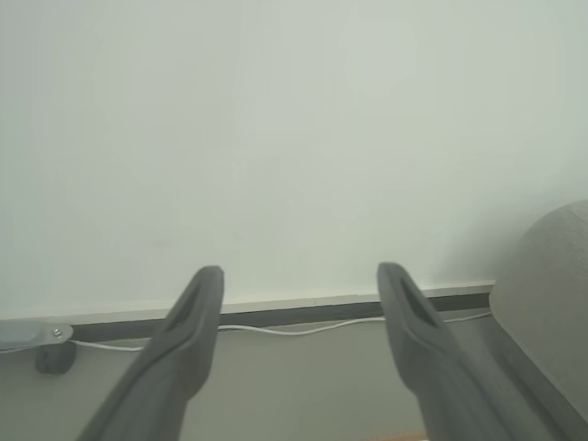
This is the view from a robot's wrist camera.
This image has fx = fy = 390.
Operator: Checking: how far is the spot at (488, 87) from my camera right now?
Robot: The spot at (488, 87) sits about 60.3 cm away.
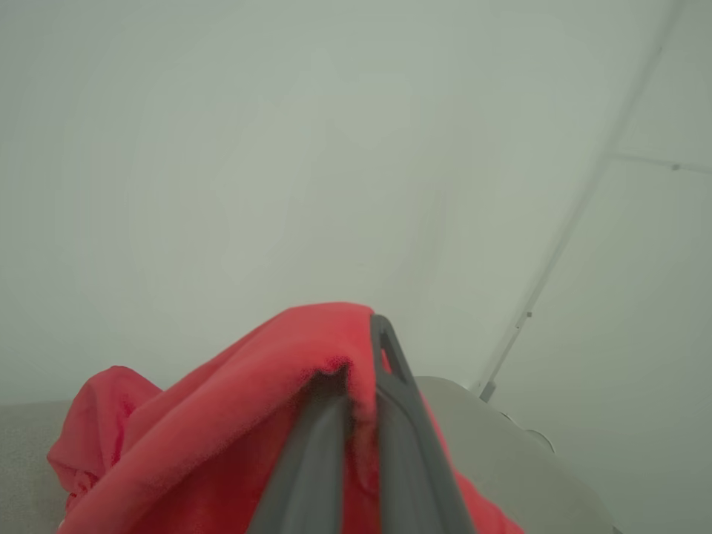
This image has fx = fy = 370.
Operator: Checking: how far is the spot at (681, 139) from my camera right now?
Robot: The spot at (681, 139) sits about 73.0 cm away.
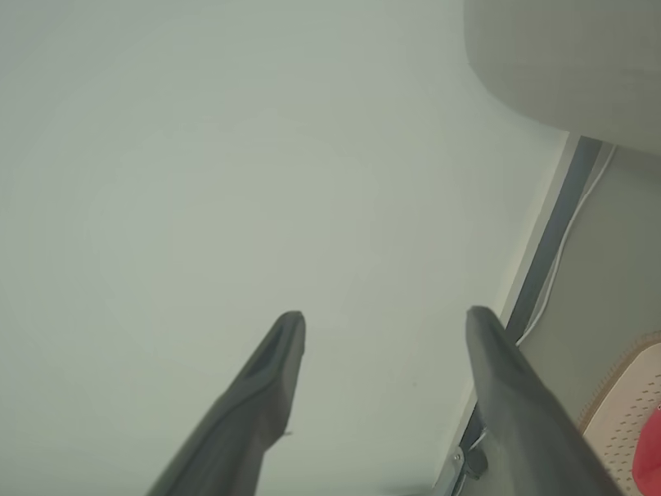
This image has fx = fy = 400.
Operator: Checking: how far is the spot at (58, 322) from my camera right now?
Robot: The spot at (58, 322) sits about 69.0 cm away.
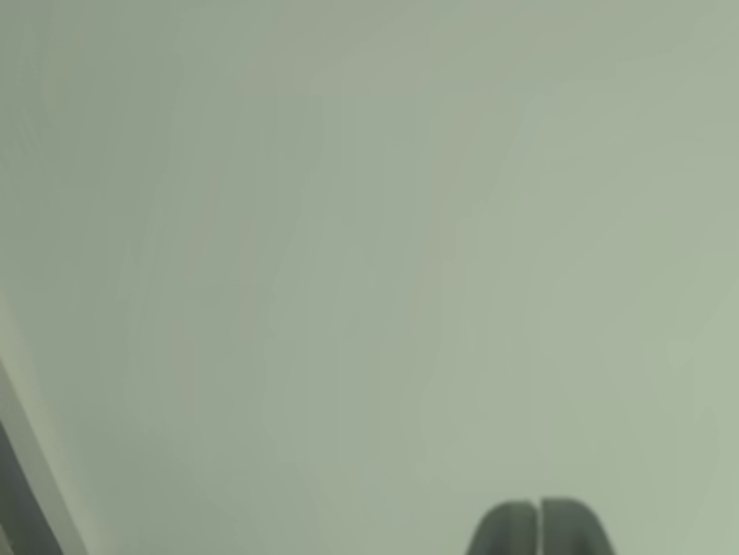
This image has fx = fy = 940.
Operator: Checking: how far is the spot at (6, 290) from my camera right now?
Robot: The spot at (6, 290) sits about 75.1 cm away.
